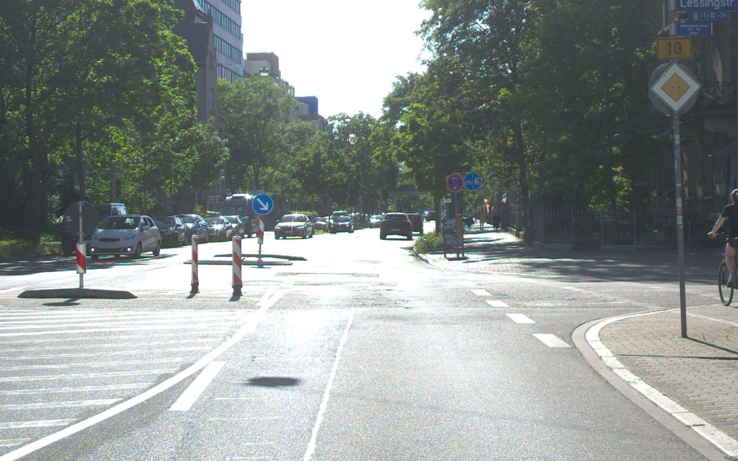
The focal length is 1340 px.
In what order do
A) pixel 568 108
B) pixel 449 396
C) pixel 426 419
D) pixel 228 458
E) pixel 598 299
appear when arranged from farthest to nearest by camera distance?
pixel 568 108 → pixel 598 299 → pixel 449 396 → pixel 426 419 → pixel 228 458

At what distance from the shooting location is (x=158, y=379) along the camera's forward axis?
11549 millimetres

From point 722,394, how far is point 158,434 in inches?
187

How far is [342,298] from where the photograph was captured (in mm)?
21941

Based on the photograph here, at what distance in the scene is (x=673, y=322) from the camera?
17173 millimetres

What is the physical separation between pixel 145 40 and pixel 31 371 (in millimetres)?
41295

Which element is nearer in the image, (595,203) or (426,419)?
(426,419)

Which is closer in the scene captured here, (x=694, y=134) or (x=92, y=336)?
(x=92, y=336)

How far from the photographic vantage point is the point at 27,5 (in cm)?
4329

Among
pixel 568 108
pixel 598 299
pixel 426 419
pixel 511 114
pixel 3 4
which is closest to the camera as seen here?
pixel 426 419

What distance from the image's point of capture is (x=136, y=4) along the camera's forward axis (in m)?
46.5

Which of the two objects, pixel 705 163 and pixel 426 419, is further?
pixel 705 163

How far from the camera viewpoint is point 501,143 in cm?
5650

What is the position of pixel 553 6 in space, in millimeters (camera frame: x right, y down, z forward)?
(7254, -8736, 52652)

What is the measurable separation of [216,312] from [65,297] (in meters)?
4.13

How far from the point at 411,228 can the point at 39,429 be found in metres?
66.7

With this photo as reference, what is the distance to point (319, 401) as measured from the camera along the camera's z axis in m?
10.3

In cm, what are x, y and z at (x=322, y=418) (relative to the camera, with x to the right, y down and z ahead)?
(-33, 133, 953)

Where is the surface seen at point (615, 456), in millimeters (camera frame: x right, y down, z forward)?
(1515, 1376, 8229)

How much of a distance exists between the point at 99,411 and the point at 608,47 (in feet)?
128

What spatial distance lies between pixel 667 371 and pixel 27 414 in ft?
19.5

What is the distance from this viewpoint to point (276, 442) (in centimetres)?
872

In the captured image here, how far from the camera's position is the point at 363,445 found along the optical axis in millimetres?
8516
